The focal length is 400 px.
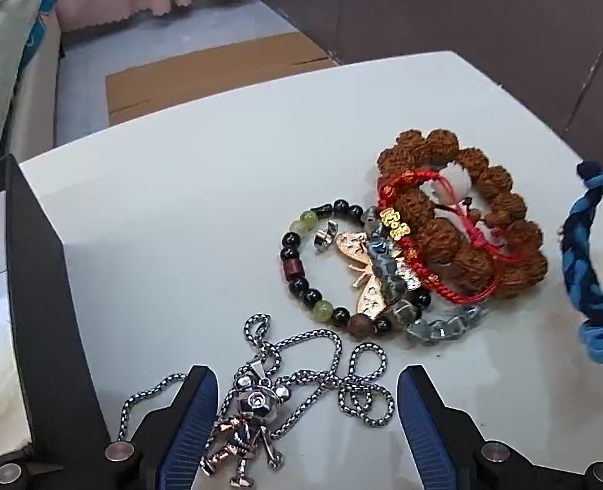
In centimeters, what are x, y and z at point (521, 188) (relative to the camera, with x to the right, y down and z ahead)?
(12.3, -3.3, 19.8)

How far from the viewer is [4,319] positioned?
0.457ft

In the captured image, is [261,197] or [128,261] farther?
[261,197]

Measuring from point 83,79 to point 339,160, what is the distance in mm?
1252

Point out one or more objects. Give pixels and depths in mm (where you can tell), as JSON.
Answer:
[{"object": "robot pendant", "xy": [262, 408], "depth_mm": 129}, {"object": "brown bead bracelet", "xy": [490, 215]}, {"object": "open black box", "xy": [43, 287], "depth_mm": 117}, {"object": "red cord bracelet", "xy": [431, 246]}, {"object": "dark bead bracelet", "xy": [315, 274]}]

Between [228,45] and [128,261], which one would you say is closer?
[128,261]

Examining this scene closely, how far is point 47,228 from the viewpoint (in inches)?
5.77

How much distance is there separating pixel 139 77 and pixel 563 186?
3.885 ft

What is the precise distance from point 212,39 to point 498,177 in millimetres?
1308

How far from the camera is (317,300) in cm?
15.2

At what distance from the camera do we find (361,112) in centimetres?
23.1

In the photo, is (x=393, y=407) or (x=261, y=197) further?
(x=261, y=197)

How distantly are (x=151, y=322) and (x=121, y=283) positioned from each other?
0.024 meters

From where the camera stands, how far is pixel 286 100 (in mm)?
236

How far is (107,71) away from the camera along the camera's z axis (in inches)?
43.62

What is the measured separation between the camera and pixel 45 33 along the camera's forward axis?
0.819 metres

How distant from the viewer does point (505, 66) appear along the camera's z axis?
59.6cm

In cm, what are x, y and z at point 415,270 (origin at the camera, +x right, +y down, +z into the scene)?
(4.4, 0.9, 14.8)
